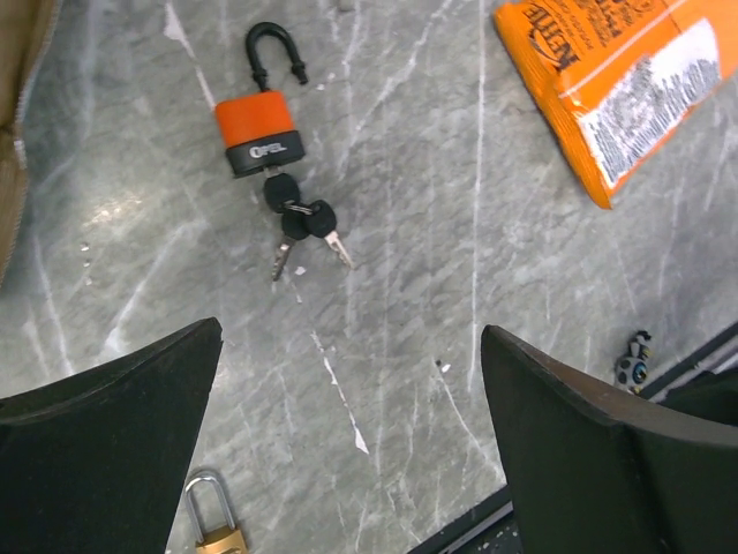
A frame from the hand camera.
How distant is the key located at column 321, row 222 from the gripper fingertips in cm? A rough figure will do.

16

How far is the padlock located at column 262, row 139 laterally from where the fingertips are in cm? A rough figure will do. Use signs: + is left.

6

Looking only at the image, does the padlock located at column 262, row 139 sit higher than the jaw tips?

Yes

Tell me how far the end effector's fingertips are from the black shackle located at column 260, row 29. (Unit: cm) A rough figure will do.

22

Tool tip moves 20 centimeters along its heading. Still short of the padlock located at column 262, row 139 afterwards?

No

